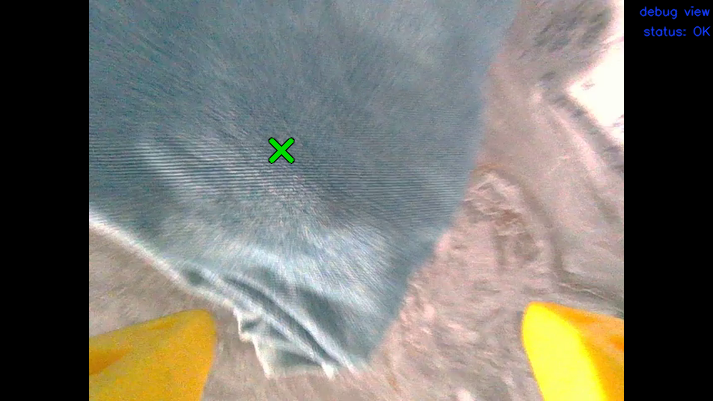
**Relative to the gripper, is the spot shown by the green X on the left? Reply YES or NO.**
YES.

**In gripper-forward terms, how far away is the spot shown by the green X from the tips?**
Around 1.5 inches.

